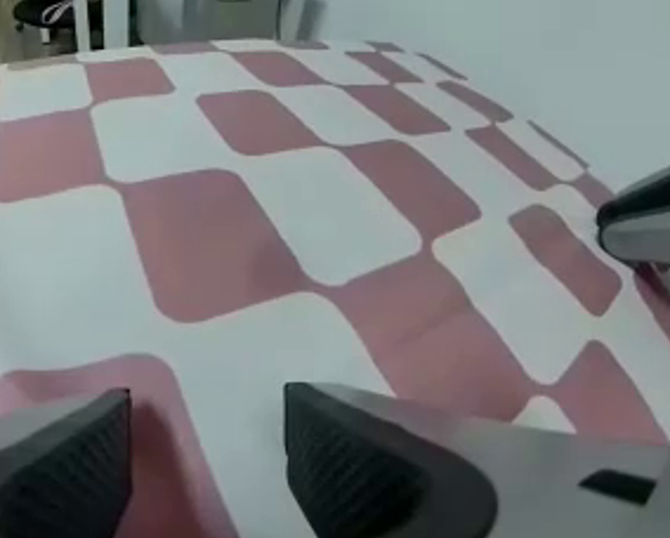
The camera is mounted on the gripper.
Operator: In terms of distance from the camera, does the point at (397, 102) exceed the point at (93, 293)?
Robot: yes
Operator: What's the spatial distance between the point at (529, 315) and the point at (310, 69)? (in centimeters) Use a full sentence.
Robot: The actual distance between the point at (529, 315) and the point at (310, 69) is close to 21.4 cm.
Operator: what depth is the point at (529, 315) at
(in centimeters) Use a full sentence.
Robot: The distance between the lens and the point at (529, 315) is 17.2 cm.
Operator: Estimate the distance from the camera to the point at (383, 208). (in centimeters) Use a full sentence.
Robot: The point at (383, 208) sits 16.9 cm from the camera.
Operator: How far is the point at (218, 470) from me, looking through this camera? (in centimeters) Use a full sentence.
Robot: From the lens, the point at (218, 470) is about 9.9 cm away.
